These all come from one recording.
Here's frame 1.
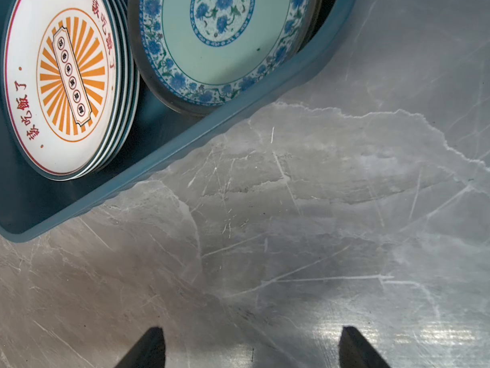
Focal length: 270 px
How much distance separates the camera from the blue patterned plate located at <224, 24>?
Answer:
19.9 cm
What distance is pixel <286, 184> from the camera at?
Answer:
21.2 cm
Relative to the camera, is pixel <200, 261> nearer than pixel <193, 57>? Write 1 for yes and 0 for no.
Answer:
0
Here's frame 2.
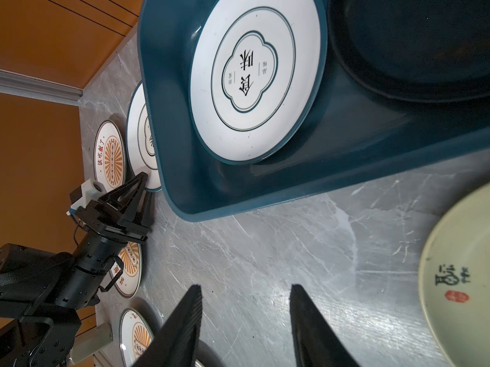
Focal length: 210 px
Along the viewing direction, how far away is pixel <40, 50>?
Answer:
47.8 cm
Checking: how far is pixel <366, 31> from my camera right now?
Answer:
14.3 cm
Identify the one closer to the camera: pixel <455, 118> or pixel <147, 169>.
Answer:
pixel <455, 118>
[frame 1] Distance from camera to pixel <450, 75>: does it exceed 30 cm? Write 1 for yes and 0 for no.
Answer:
0
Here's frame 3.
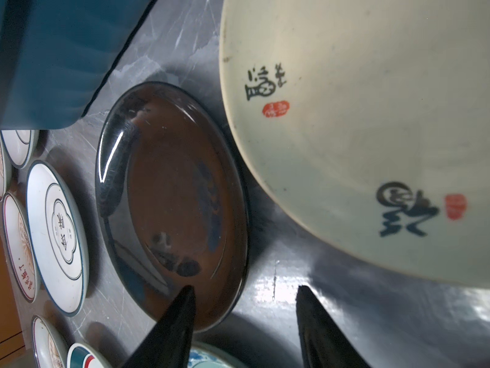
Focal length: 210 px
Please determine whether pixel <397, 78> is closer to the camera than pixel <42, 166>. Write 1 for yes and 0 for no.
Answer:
1
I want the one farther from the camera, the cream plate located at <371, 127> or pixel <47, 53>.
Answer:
pixel <47, 53>
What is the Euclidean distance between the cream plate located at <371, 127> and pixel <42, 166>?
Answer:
33.9 cm
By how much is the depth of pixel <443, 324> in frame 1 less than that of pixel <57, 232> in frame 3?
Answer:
10.8 cm
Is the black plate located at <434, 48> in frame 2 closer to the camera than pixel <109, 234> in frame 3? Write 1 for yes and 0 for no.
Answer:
1
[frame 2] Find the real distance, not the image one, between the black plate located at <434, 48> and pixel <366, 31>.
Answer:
4.3 cm
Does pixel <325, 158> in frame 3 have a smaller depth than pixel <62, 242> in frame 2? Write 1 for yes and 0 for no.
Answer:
1
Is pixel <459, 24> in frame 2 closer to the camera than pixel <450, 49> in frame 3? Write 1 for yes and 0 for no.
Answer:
0
